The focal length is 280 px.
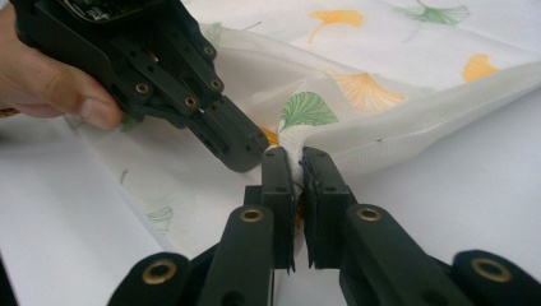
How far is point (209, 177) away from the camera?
0.603 feet

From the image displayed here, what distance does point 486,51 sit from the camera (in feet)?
0.743

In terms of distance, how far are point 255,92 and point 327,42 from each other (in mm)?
94

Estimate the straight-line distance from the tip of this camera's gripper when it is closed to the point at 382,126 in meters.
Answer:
0.050

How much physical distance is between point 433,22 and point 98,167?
12.33 inches

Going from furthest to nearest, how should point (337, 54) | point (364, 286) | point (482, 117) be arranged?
point (337, 54)
point (482, 117)
point (364, 286)

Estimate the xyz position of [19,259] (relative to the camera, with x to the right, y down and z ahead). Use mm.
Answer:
(-149, 64, 164)

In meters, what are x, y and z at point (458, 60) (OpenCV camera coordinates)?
(0.153, -0.075, 0.224)

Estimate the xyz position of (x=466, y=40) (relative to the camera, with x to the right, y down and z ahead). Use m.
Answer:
(0.170, -0.098, 0.238)

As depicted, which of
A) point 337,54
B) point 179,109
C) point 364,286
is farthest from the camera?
point 337,54

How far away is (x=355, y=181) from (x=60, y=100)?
0.161 m

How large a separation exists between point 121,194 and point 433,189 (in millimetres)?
196

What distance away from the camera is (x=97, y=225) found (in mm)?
173

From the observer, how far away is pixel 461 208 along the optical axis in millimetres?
154

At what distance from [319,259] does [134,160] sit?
6.61 inches

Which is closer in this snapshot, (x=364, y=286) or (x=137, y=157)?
(x=364, y=286)

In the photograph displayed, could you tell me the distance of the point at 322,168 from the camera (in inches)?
3.40

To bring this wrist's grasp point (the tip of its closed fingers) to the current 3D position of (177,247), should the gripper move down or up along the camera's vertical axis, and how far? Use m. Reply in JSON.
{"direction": "down", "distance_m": 0.048}

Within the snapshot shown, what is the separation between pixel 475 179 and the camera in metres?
0.163

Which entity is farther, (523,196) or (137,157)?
(137,157)

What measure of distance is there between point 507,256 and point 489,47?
179 mm

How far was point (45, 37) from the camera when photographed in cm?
12.4

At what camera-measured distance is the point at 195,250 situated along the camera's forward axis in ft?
0.508

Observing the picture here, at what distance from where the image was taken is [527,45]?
22.6 cm

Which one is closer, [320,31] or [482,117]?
[482,117]

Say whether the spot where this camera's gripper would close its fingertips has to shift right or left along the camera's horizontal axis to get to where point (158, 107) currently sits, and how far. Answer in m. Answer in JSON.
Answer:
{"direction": "left", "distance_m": 0.067}

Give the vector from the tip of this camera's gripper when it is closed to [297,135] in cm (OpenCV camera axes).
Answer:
(0.3, -1.4, 0.3)
